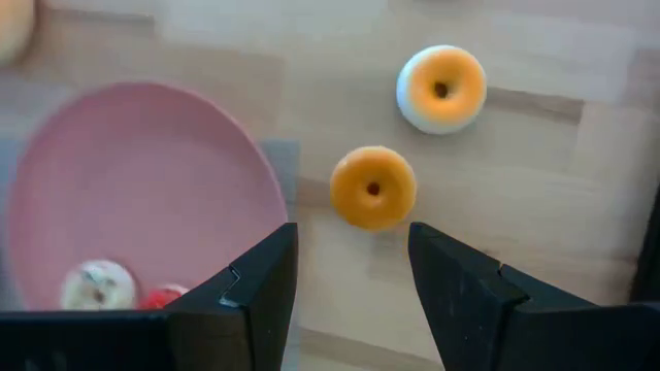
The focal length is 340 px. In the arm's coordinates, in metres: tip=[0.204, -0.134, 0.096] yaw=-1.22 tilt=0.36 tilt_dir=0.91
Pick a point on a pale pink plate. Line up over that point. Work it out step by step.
Pale pink plate: at (145, 190)
Spot straight below the gripper: (375, 207)
Gap right in the image: about -0.156 m
Gap up in the image: about 0.006 m
Image right, in the arm's axes = (cos(yaw), sin(yaw)) = (cos(-1.22), sin(-1.22)) = (0.344, -0.939)
Image up, in the arm's axes = (-sin(yaw), cos(yaw)) = (0.939, 0.344)
Move = gap right * image right + gap up * image up = -0.156 * (0.344, -0.939) + 0.006 * (0.939, 0.344) = (-0.048, 0.149) m
New position = tip + move = (0.204, -0.134) + (-0.048, 0.149) = (0.156, 0.015) m
Length of the move = sqrt((-0.048)^2 + 0.149^2) = 0.157 m
Lined up before the move (within 0.02 m)? 0.157 >= 0.02, so no
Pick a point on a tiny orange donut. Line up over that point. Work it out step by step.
Tiny orange donut: at (372, 181)
Spot straight below the gripper: (375, 207)
Gap right in the image: about -0.002 m
Gap up in the image: about 0.016 m
Image right, in the arm's axes = (cos(yaw), sin(yaw)) = (cos(-1.22), sin(-1.22)) = (0.344, -0.939)
Image up, in the arm's axes = (-sin(yaw), cos(yaw)) = (0.939, 0.344)
Move = gap right * image right + gap up * image up = -0.002 * (0.344, -0.939) + 0.016 * (0.939, 0.344) = (0.014, 0.007) m
New position = tip + move = (0.204, -0.134) + (0.014, 0.007) = (0.218, -0.127) m
Length of the move = sqrt(0.014^2 + 0.007^2) = 0.016 m
Lined up before the move (within 0.02 m)? 0.016 < 0.02, so yes
